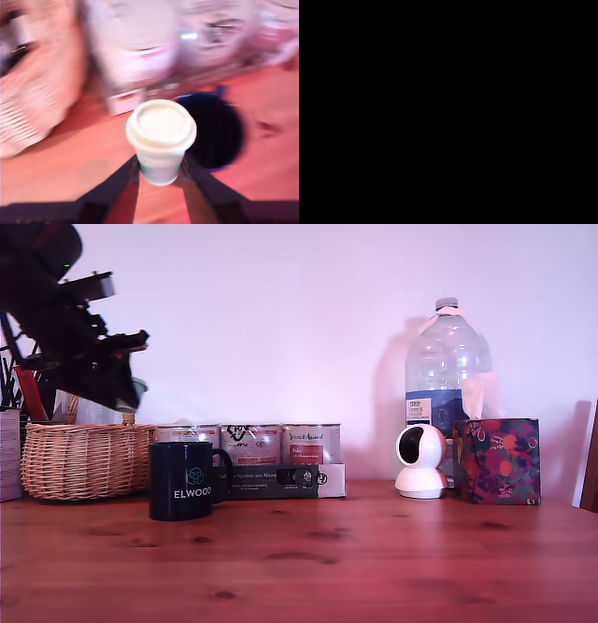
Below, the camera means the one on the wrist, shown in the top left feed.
Could you estimate how far the pale grey-green coffee capsule at pixel 159,135 is from the camera?
Answer: 9.2 cm.
Could you estimate how far the dark navy coffee cup at pixel 219,135 is from the camera?
Answer: 23.6 cm.
Could you estimate how far the reddish-brown table at pixel 70,159 is from the camera?
Answer: 26.2 cm.
Could you estimate how far the surface at 85,172 is from the camera?
Answer: 25.5 cm.
